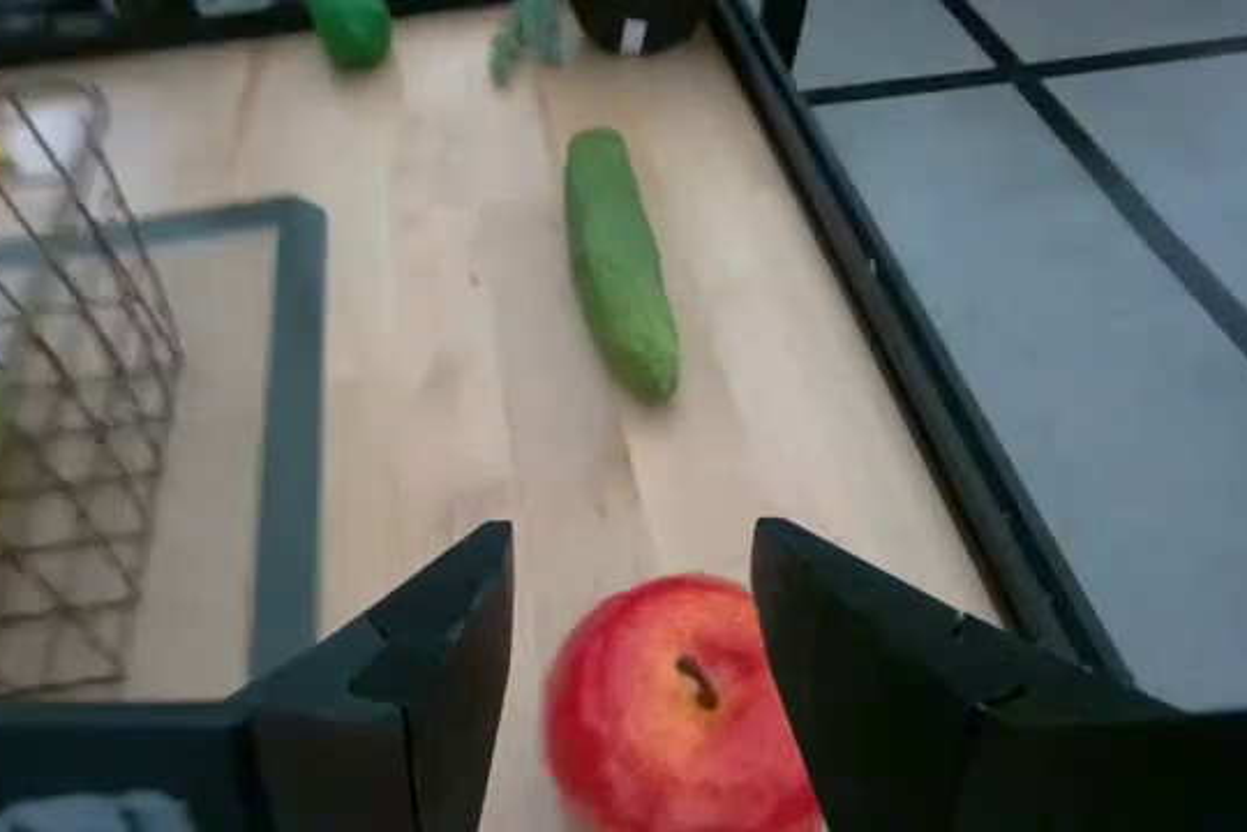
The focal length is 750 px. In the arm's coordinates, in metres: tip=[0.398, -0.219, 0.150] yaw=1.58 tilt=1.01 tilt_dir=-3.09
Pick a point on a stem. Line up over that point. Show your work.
Stem: at (687, 666)
Where the gripper would land: (622, 713)
Gap right in the image ≈ 0.016 m
Gap up in the image ≈ 0.010 m
Image right, in the arm's axes = (cos(yaw), sin(yaw)) = (cos(1.58), sin(1.58)) = (-0.009, 1.000)
Image up, in the arm's axes = (-sin(yaw), cos(yaw)) = (-1.000, -0.009)
Move = gap right · image right + gap up · image up = 0.016 · (-0.009, 1.000) + 0.010 · (-1.000, -0.009) = (-0.010, 0.016) m
Target = tip + move = (0.398, -0.219) + (-0.010, 0.016) = (0.388, -0.203) m
Length of the move = √((-0.010)² + 0.016²) = 0.019 m
Lined up before moving (within 0.02 m)? 0.019 < 0.02, so yes
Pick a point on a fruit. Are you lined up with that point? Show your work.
Fruit: at (610, 239)
Where the gripper would land: (622, 713)
Gap right in the image ≈ 0.004 m
Gap up in the image ≈ 0.209 m
Image right, in the arm's axes = (cos(yaw), sin(yaw)) = (cos(1.58), sin(1.58)) = (-0.009, 1.000)
Image up, in the arm's axes = (-sin(yaw), cos(yaw)) = (-1.000, -0.009)
Move = gap right · image right + gap up · image up = 0.004 · (-0.009, 1.000) + 0.209 · (-1.000, -0.009) = (-0.209, 0.002) m
Target = tip + move = (0.398, -0.219) + (-0.209, 0.002) = (0.189, -0.217) m
Length of the move = √((-0.209)² + 0.002²) = 0.209 m
Lined up (within 0.02 m)? 0.209 ≥ 0.02, so no
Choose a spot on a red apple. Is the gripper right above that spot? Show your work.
Red apple: at (673, 749)
Where the gripper would land: (622, 713)
Gap right in the image ≈ 0.011 m
Gap up in the image ≈ -0.009 m
Image right, in the arm's axes = (cos(yaw), sin(yaw)) = (cos(1.58), sin(1.58)) = (-0.009, 1.000)
Image up, in the arm's axes = (-sin(yaw), cos(yaw)) = (-1.000, -0.009)
Move = gap right · image right + gap up · image up = 0.011 · (-0.009, 1.000) + (-0.009) · (-1.000, -0.009) = (0.009, 0.011) m
Target = tip + move = (0.398, -0.219) + (0.009, 0.011) = (0.407, -0.208) m
Length of the move = √(0.009² + 0.011²) = 0.014 m
Lined up (within 0.02 m)? 0.014 < 0.02, so yes
